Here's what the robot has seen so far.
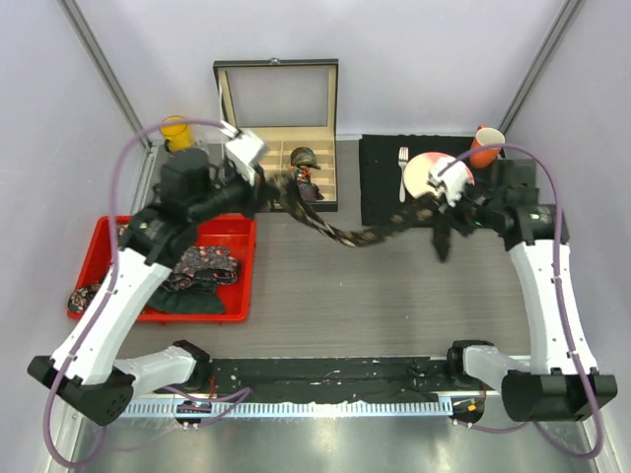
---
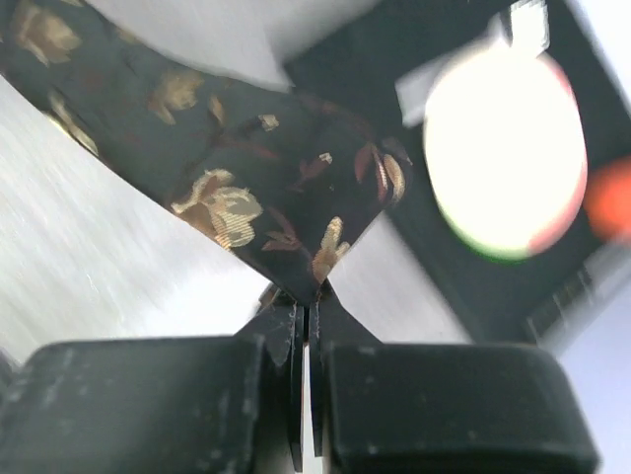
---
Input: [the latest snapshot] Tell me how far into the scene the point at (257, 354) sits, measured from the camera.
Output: 42 millimetres
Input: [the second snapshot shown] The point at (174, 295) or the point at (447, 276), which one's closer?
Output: The point at (174, 295)
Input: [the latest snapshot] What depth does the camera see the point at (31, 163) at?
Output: 334 millimetres
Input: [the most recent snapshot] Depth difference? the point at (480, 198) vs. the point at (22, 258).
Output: 86 millimetres
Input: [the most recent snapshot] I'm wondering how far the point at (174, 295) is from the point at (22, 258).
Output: 133 millimetres
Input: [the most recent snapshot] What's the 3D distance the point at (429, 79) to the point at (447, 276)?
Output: 215 millimetres
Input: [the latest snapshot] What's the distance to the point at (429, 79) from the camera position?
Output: 407 millimetres
